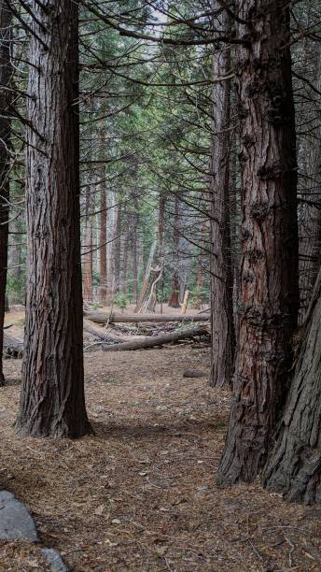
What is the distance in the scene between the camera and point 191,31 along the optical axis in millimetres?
7973

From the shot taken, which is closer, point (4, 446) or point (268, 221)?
point (268, 221)

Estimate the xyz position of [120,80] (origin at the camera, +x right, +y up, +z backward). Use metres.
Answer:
(-1.06, 5.48, -13.11)

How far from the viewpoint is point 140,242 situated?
32.6 meters

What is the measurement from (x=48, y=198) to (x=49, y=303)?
1.09 m

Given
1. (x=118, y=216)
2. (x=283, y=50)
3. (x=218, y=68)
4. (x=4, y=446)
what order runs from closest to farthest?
(x=283, y=50)
(x=4, y=446)
(x=218, y=68)
(x=118, y=216)

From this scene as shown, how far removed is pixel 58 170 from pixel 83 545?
11.6 feet

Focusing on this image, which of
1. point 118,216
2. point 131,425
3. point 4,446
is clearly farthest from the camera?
point 118,216

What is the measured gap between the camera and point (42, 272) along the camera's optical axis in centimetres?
512

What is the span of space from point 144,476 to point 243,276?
2.05 metres

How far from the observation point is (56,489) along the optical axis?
13.3 ft

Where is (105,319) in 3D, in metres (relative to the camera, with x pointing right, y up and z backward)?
(-1.74, -1.05, -15.59)

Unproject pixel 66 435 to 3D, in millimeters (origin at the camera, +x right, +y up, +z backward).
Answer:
(-989, -1569, -5168)

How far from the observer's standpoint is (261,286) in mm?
3805

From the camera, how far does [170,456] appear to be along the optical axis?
4949mm

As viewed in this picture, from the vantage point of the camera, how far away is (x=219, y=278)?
7898 millimetres

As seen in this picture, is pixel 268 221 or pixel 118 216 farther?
pixel 118 216

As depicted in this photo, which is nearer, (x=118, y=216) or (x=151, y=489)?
(x=151, y=489)

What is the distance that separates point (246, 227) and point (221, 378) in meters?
4.77

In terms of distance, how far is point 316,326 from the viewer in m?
3.52

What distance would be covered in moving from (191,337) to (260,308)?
9.83 metres

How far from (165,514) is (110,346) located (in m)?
9.68

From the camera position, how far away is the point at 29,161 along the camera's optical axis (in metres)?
5.20
